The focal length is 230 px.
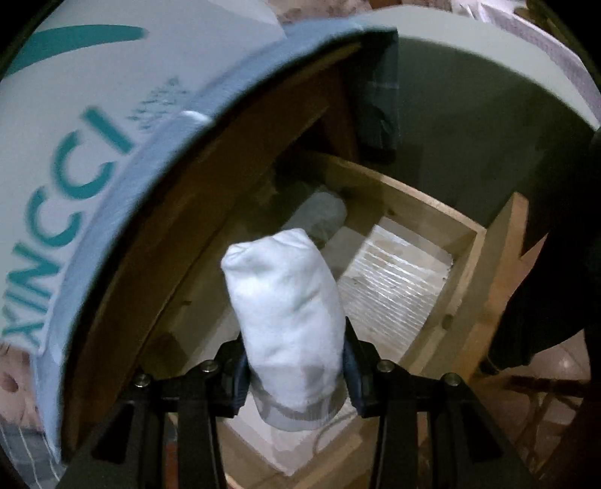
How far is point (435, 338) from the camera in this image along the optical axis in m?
0.133

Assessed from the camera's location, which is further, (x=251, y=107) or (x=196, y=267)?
(x=196, y=267)

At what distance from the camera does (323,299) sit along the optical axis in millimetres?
91

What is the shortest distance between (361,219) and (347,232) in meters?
0.021

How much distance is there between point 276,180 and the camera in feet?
0.959

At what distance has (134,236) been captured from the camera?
11.6 cm

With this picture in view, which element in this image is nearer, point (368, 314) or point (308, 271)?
point (308, 271)

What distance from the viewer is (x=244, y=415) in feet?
0.666

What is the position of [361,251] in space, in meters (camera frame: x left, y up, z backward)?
(-0.064, 0.008, -0.226)

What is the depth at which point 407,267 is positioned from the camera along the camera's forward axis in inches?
8.03

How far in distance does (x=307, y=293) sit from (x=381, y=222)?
174 mm

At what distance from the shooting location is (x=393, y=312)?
0.195m

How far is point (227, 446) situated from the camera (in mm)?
192

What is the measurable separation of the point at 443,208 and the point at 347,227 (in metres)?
0.104

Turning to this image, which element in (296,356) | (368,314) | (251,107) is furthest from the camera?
(368,314)

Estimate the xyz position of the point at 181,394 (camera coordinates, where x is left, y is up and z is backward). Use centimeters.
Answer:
(3.8, -4.5, -6.0)

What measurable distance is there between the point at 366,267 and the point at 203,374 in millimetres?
181

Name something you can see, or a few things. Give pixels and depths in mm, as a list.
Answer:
- underwear [286,320]: 85 mm
- open wooden drawer [466,241]: 164 mm
